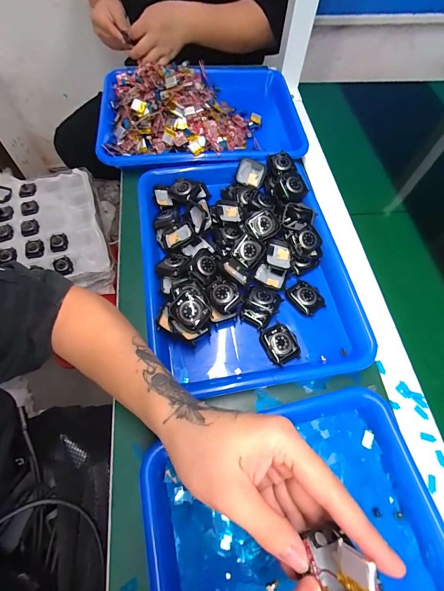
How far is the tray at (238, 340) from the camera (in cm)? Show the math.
Edges: (148, 337), (375, 339)
Real size ≈ 29.5 cm
Size in pixels = √((375 - 148)² + (339 - 337)²) = 227 px
Focal length ≈ 300 px
Distance from the camera = focal length · real size / size in pixels = 300 · 29.5 / 227 = 39.0 cm
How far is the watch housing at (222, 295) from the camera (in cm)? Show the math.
Edges: (224, 279), (224, 315)
Real size ≈ 4.3 cm
Size in pixels = 315 - 279 = 36 px
Distance from the camera = focal length · real size / size in pixels = 300 · 4.3 / 36 = 35.8 cm
